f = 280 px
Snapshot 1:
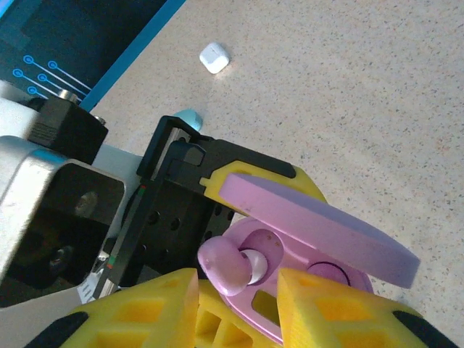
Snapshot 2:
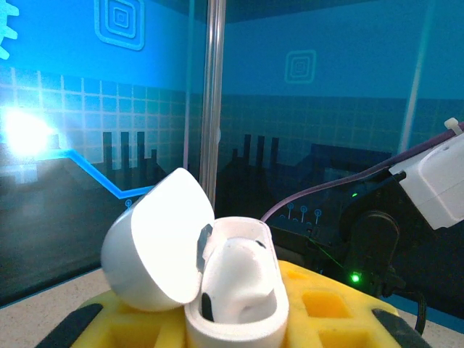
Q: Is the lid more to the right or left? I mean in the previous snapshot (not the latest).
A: Right
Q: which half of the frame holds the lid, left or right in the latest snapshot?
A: Left
